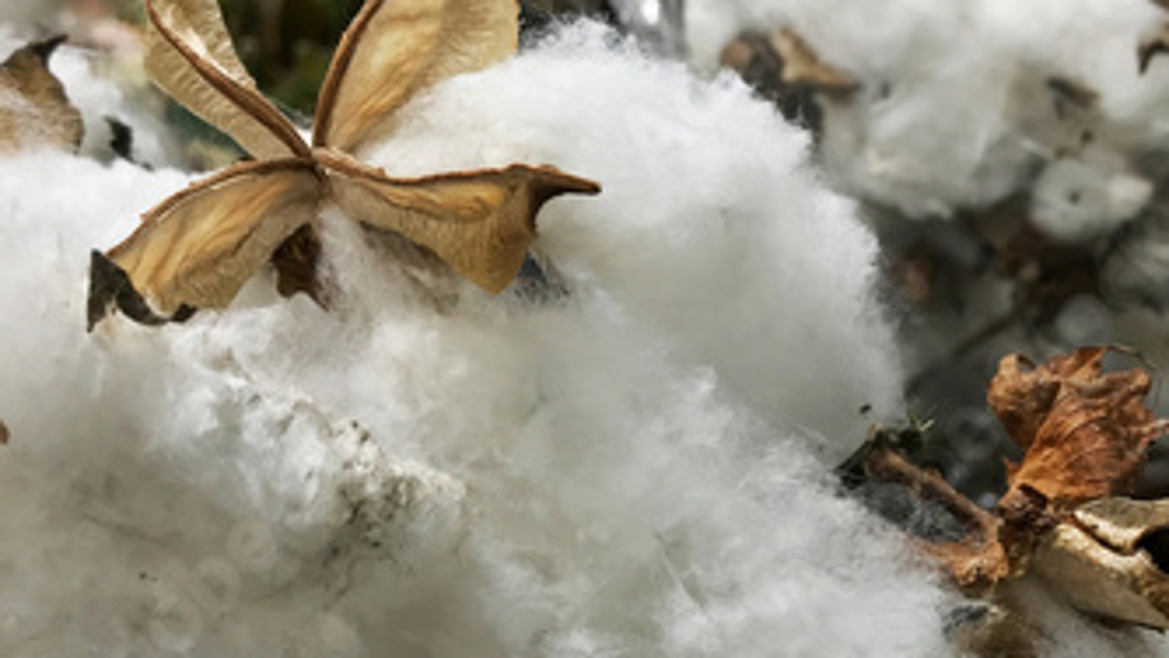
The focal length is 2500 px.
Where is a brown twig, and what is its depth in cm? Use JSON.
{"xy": [911, 481], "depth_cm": 28.6}
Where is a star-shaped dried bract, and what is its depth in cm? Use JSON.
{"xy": [348, 113], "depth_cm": 26.8}
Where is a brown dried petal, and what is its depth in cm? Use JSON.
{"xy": [197, 43], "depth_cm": 27.0}
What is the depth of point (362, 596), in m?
0.253
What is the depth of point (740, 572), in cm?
26.5
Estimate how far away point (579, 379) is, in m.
0.263
